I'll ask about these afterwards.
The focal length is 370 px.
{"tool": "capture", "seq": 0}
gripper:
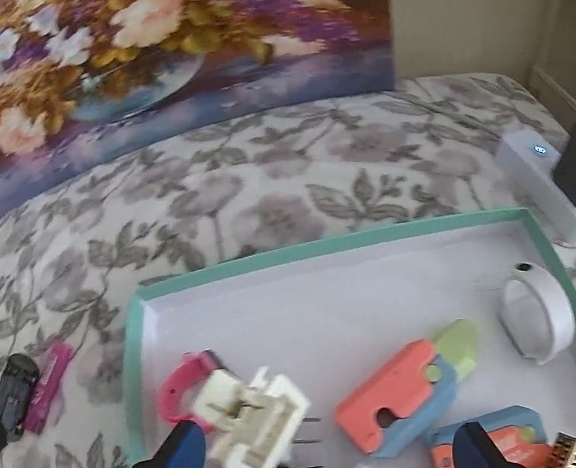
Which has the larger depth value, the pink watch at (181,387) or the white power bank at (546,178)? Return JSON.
{"estimate": "white power bank"}
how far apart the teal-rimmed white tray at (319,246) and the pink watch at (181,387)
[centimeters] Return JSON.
{"estimate_cm": 12.9}
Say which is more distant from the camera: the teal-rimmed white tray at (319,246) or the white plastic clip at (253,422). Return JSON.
{"estimate": "teal-rimmed white tray"}
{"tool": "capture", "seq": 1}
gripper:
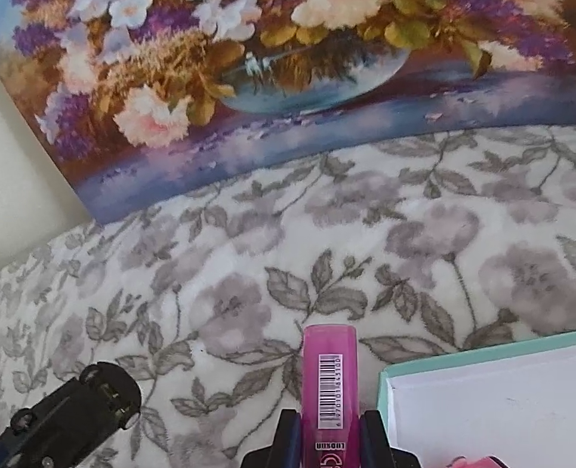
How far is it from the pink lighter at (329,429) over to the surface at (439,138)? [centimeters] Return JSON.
{"estimate_cm": 28.8}
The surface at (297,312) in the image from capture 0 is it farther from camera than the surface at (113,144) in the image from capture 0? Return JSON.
{"estimate": false}
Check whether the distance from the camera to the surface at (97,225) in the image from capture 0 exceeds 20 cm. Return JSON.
{"estimate": true}
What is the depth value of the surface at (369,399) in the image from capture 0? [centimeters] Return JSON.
{"estimate_cm": 17.6}
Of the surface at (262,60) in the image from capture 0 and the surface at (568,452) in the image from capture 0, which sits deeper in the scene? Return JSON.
{"estimate": "surface at (262,60) in the image from capture 0"}
